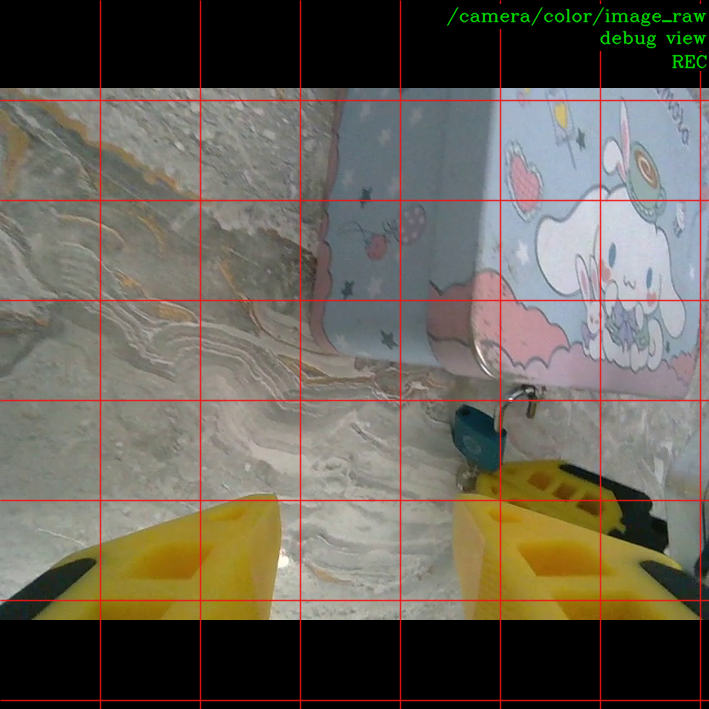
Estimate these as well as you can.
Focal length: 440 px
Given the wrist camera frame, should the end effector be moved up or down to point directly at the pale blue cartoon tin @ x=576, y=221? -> up
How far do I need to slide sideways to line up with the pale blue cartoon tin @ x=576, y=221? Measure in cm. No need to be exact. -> right by 6 cm
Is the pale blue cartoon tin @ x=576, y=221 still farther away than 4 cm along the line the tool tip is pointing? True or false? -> true
